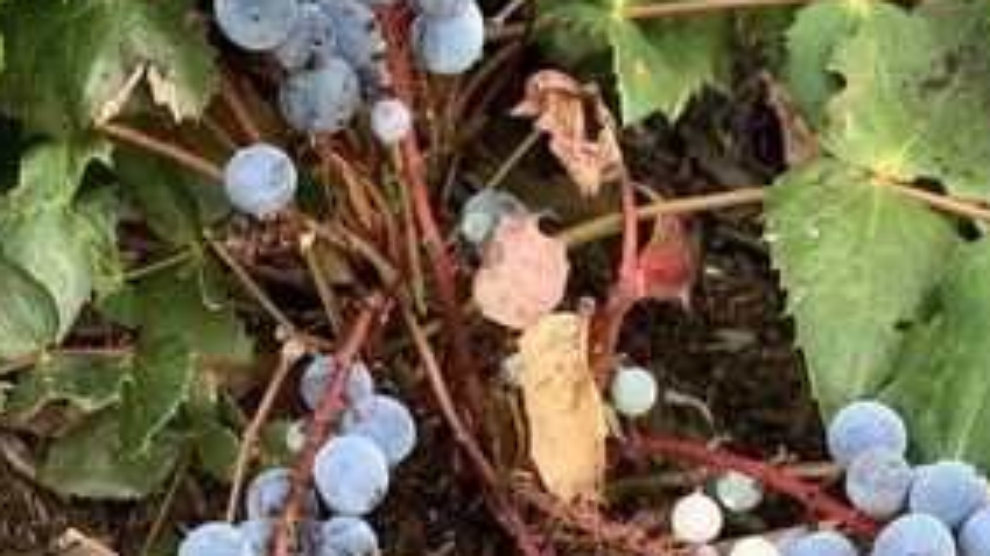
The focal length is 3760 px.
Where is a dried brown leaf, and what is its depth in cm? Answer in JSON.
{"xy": [564, 410], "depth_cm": 47.8}
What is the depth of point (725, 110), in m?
0.573
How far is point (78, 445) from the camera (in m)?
0.500
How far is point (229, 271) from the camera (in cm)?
50.0
